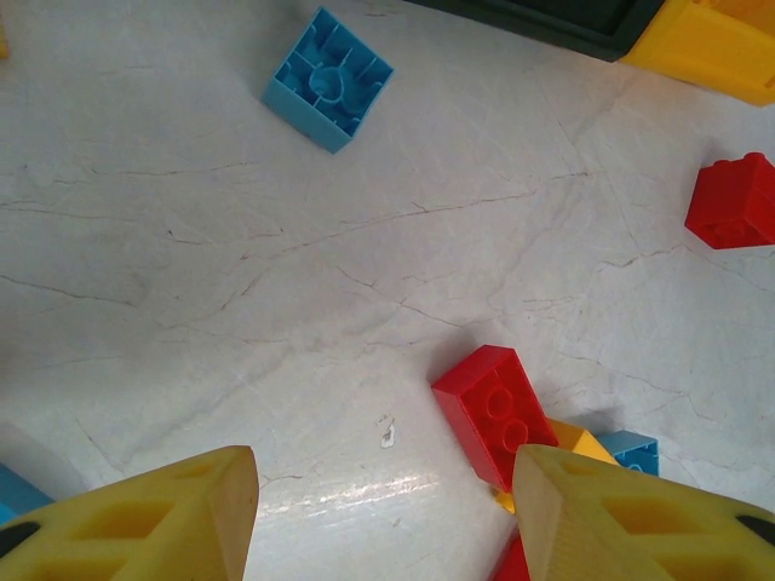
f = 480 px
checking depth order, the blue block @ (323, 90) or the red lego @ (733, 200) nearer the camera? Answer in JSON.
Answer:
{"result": "blue block"}
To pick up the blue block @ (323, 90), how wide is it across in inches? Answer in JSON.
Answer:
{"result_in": 1.3}
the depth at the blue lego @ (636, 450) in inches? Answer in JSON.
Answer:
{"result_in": 8.8}
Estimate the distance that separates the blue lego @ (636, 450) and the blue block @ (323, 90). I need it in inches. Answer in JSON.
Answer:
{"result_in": 8.3}
